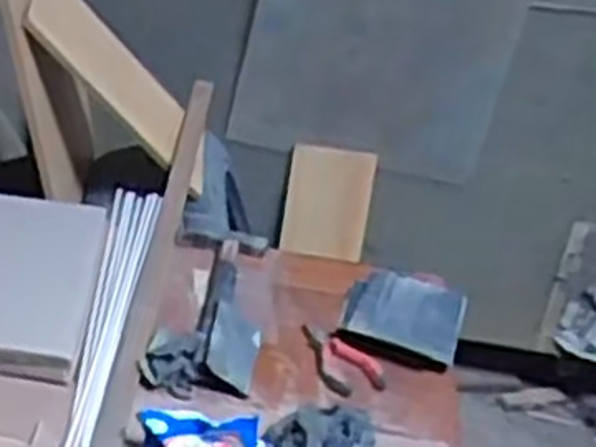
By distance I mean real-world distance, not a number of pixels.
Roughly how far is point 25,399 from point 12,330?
371mm

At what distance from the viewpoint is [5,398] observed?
99.2 cm

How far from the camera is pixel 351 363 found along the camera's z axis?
115.3 cm

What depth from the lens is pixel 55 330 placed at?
135.7 centimetres

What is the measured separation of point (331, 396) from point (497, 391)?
1.32 meters

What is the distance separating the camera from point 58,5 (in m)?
1.33

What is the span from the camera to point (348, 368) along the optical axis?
114.8 cm

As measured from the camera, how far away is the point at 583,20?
6.511ft

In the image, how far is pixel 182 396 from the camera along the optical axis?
1.06m

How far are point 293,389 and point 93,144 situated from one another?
2.293ft

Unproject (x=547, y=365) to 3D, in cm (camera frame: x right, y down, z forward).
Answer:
(52.1, 30.4, 235.7)

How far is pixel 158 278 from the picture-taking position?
1.25 metres

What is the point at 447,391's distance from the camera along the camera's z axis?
116.0 centimetres

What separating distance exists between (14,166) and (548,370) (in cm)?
123.5

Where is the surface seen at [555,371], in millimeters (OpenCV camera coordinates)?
(541, 320, 2375)

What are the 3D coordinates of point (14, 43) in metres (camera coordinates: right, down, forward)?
(-0.375, -0.239, 1.338)

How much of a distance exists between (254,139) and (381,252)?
36.8 centimetres
